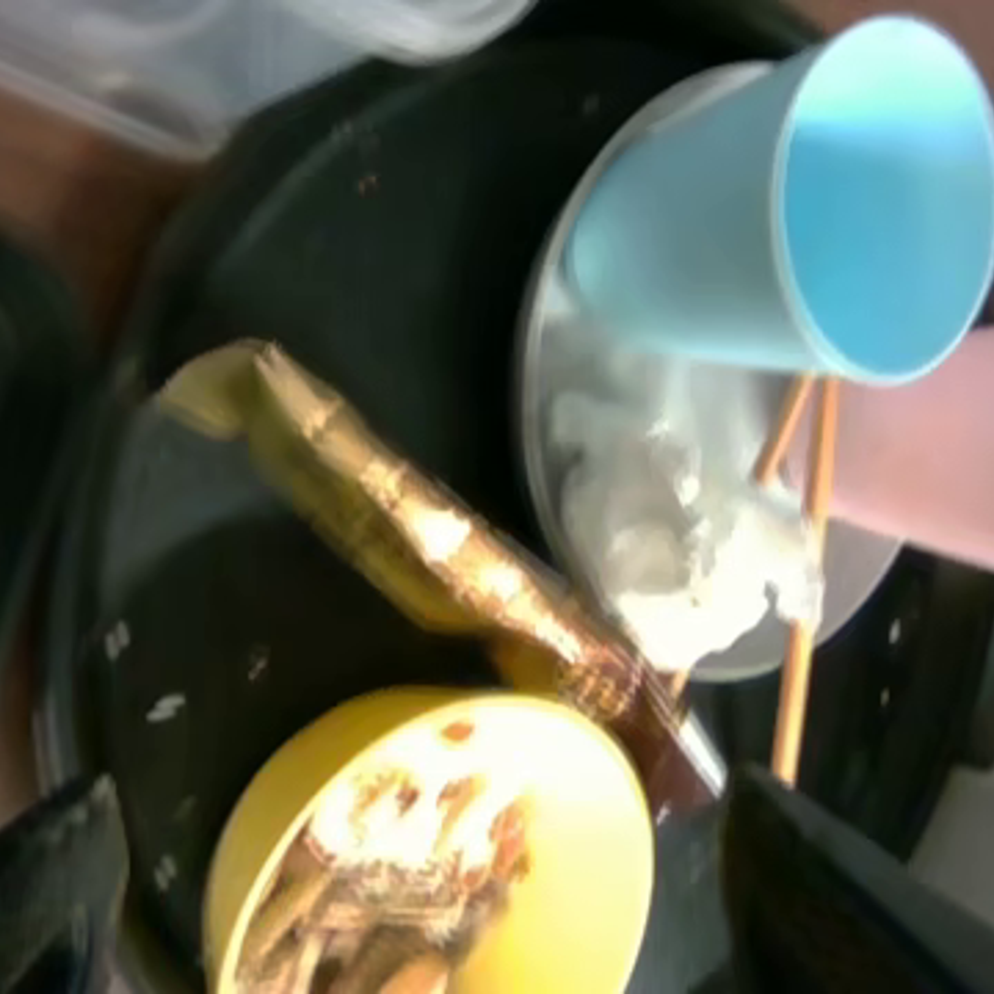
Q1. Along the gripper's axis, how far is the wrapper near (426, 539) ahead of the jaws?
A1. 10.5 centimetres ahead.

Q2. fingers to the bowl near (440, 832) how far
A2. 15.9 centimetres away.

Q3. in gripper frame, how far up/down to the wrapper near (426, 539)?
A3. The gripper should go 2.4 centimetres down.

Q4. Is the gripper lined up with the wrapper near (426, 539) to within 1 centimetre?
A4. no

